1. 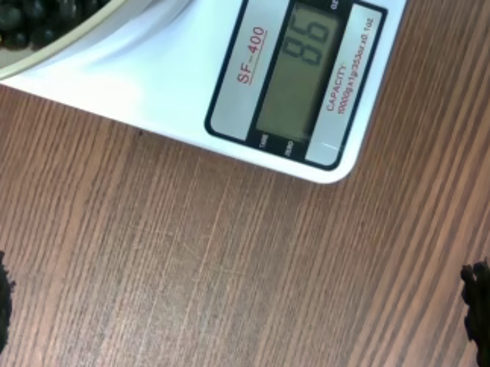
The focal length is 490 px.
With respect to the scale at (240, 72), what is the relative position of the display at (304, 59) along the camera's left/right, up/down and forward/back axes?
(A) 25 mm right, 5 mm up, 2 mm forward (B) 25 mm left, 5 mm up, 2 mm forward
(A)
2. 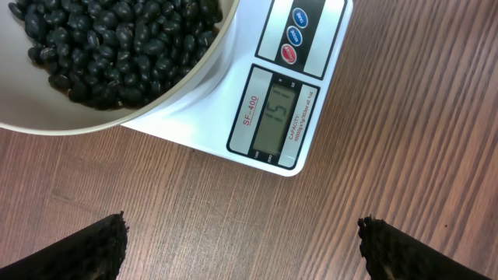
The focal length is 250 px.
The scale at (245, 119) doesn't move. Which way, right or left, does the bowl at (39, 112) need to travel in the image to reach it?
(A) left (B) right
(B)
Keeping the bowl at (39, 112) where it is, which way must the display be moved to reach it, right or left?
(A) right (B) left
(B)
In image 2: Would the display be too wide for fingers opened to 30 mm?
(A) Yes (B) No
(B)
